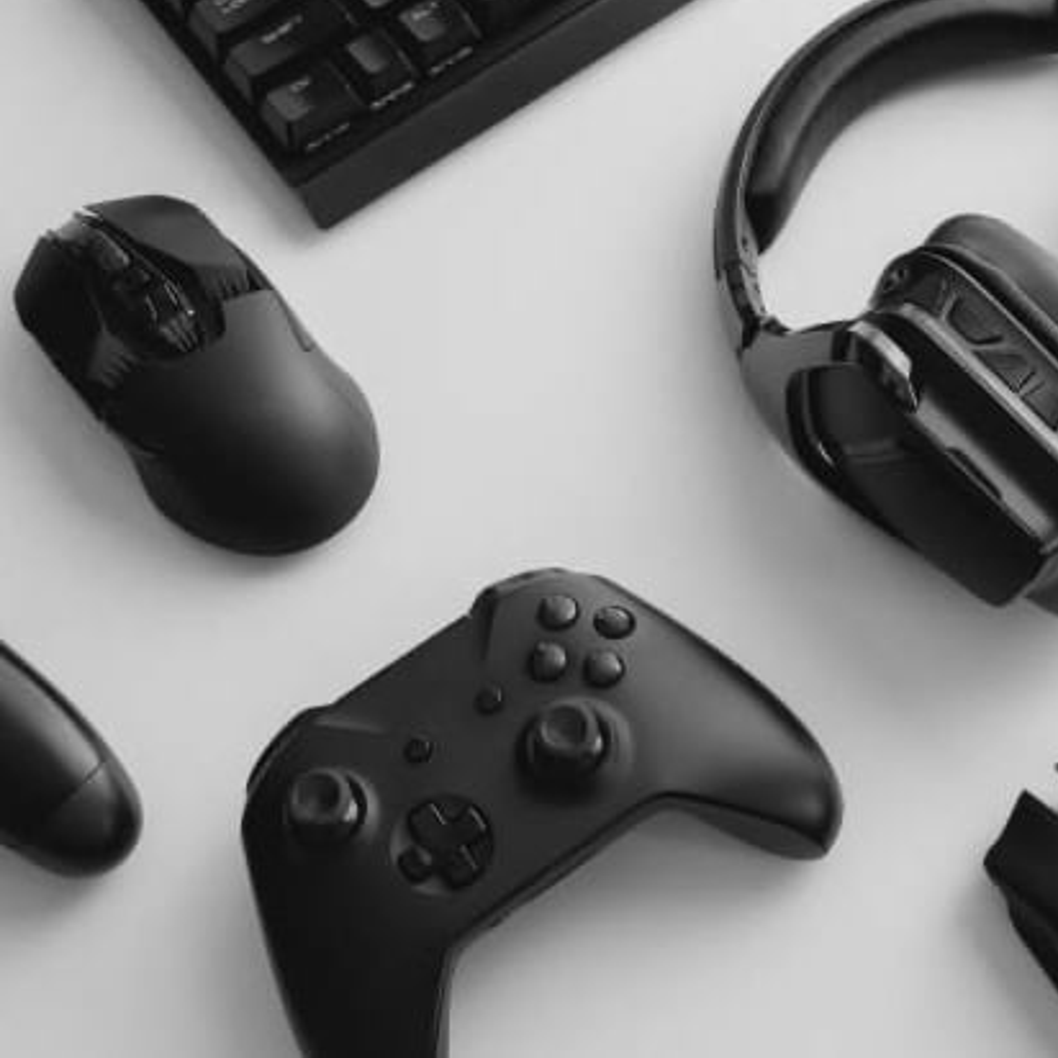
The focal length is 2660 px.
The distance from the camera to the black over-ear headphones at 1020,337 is 70.6cm.
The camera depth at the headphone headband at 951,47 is 81.8cm.
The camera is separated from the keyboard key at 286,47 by 78.2cm.
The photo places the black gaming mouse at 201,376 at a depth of 73.2cm.
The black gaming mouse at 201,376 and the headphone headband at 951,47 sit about 25.2cm from each other.
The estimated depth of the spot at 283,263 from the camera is 78.8cm.
